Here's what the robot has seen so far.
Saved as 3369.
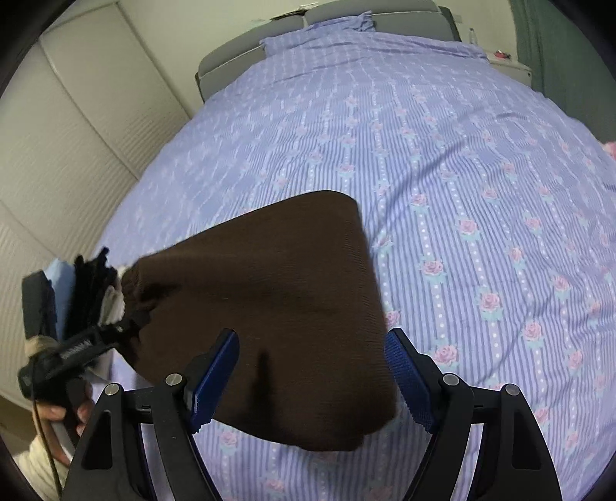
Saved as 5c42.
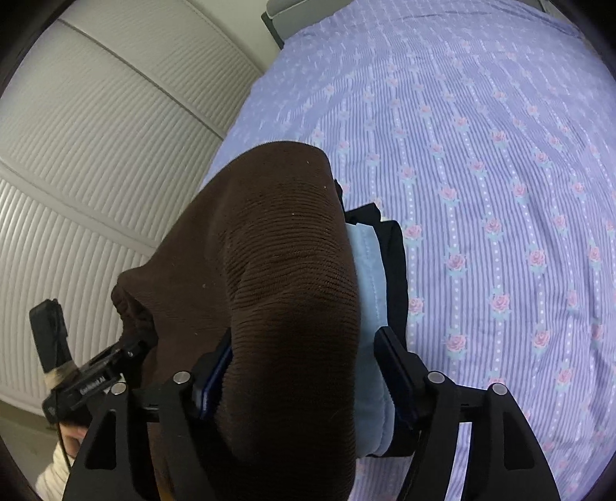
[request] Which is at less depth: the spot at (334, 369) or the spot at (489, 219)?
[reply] The spot at (334, 369).
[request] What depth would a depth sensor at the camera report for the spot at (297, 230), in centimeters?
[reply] 8.6 cm.
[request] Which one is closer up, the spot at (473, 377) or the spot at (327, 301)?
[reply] The spot at (327, 301).
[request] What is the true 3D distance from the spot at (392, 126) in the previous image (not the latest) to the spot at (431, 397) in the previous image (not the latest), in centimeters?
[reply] 40.5 cm.
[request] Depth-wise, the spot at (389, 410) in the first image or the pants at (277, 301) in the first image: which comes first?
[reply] The spot at (389, 410) in the first image.
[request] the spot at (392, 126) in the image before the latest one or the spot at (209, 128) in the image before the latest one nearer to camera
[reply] The spot at (392, 126) in the image before the latest one.
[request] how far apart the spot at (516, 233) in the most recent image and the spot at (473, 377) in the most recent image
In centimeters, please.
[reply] 16.7 cm.
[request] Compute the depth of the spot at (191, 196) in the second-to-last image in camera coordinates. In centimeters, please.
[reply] 44.4 cm.
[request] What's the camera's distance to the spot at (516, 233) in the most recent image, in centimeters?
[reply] 19.7 cm.
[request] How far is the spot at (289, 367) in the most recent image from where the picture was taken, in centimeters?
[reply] 7.2 cm.
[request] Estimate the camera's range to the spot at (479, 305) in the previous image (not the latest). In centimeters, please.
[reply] 17.3 cm.
